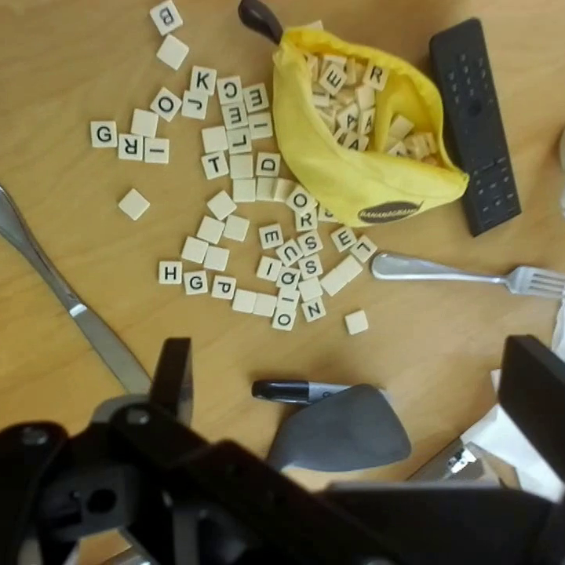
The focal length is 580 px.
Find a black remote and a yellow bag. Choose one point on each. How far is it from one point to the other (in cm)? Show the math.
Black remote: at (459, 53), depth ≈ 45.5 cm
Yellow bag: at (375, 187), depth ≈ 45.1 cm
Difference in the image plane ≈ 12.6 cm
Depth difference = 45.5 - 45.1 = 0.4 cm
Straight-line distance = √(difference in the image plane² + depth difference²) = √(12.6² + 0.4²) = 12.6 cm
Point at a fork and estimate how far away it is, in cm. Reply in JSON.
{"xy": [532, 281], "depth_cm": 54.1}
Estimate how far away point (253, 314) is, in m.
0.51
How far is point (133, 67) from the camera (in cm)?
43.5
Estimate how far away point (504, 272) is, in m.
0.54
